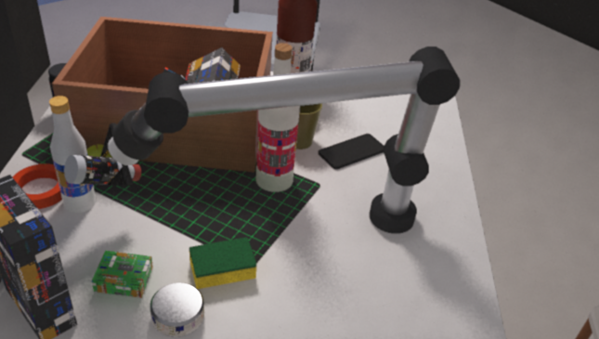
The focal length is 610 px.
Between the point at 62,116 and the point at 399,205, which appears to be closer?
the point at 62,116

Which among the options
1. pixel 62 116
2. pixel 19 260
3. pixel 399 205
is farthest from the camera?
pixel 399 205

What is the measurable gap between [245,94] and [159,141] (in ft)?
0.554

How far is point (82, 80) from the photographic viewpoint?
1272 millimetres

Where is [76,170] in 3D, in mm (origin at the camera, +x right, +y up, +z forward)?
(-367, -1, 981)

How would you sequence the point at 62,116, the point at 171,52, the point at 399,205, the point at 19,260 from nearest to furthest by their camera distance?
1. the point at 19,260
2. the point at 62,116
3. the point at 399,205
4. the point at 171,52

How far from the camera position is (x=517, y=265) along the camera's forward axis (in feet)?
7.868

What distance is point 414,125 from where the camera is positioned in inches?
40.02

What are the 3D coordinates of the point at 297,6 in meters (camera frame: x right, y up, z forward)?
(-0.004, 0.355, 1.334)

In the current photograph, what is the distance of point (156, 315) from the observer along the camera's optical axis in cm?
92.0

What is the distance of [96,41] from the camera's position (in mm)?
1333

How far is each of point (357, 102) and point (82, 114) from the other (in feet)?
2.140

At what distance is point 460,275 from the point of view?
1.084 m

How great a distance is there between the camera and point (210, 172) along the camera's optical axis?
124.7cm

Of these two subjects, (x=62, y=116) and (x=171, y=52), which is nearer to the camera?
(x=62, y=116)

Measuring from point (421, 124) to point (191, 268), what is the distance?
0.457 m

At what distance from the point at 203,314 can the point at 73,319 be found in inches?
7.91

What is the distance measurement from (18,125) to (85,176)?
820 millimetres

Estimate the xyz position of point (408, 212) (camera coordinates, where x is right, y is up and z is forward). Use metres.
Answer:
(0.203, -0.080, 1.149)

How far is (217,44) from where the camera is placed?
139.7cm

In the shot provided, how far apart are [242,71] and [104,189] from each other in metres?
0.450

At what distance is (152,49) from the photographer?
1416 mm
